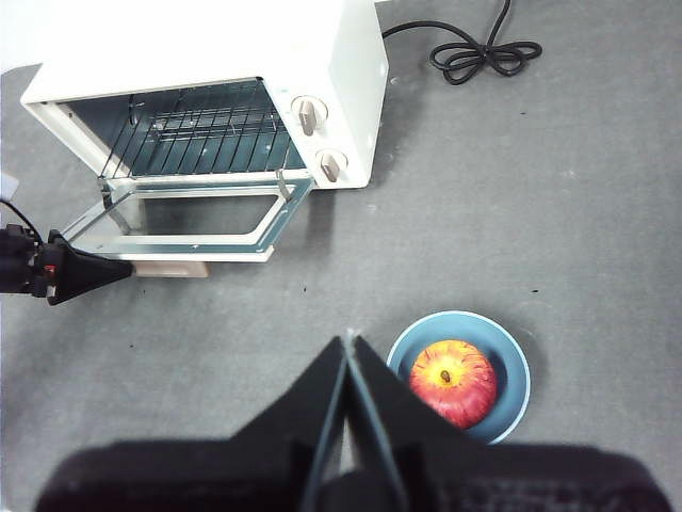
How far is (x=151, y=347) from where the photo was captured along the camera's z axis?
56.8 centimetres

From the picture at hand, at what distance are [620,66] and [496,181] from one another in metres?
0.227

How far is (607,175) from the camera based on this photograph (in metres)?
0.531

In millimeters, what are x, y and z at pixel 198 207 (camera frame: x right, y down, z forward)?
(-208, -64, 662)

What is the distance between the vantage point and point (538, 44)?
657 millimetres

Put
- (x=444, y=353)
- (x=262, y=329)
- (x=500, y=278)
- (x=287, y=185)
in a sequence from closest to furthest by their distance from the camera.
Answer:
(x=444, y=353), (x=500, y=278), (x=262, y=329), (x=287, y=185)

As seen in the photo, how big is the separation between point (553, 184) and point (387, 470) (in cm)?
53.0

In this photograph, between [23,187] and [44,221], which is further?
[23,187]

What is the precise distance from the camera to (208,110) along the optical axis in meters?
0.663

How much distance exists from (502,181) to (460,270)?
0.125m

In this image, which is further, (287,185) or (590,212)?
(287,185)

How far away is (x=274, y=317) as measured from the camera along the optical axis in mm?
548

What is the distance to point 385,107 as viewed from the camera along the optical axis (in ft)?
2.201

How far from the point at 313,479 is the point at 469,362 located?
35.0 cm

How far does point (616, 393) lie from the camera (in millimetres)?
425

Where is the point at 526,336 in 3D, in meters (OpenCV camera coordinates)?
(0.172, 0.080, 0.468)

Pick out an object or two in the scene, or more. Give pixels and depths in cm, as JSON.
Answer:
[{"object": "blue bowl", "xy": [508, 355], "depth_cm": 42.5}, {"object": "red apple", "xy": [453, 380], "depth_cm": 40.0}]

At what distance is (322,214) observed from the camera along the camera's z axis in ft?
1.979
